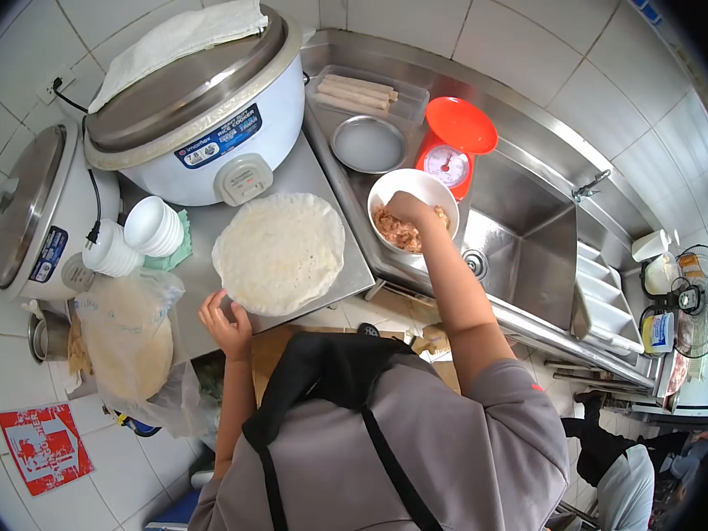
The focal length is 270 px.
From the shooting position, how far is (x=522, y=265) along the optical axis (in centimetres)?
92.6

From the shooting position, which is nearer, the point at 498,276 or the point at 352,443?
the point at 352,443

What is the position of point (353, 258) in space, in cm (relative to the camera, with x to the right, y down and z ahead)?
(0.0, -1.2, 51.1)

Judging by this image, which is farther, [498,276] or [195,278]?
[498,276]

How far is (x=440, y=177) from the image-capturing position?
1.972 feet

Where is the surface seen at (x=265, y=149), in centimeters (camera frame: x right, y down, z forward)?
(-14.9, -20.2, 42.1)

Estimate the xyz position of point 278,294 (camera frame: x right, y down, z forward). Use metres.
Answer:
(-0.140, 0.053, 0.487)

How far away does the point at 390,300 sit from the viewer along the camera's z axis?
132.6 centimetres

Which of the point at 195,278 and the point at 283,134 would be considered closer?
the point at 283,134

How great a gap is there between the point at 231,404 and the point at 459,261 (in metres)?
0.438

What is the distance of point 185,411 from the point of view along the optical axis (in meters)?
0.352

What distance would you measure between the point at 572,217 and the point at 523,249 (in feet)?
0.943

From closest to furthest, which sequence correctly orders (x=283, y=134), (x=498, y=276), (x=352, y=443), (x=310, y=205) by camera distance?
1. (x=352, y=443)
2. (x=283, y=134)
3. (x=310, y=205)
4. (x=498, y=276)

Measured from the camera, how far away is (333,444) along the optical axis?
0.210 m

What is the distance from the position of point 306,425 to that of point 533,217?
3.467 ft

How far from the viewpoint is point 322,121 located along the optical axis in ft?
2.118

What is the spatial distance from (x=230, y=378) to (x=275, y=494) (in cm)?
28.7

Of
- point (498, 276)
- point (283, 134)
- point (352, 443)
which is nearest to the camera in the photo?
point (352, 443)

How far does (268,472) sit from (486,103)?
3.196 ft

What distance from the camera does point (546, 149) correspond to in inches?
25.43

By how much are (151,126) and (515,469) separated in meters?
0.544

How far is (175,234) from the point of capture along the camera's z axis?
1.451ft

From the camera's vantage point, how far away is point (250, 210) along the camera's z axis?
52.1cm
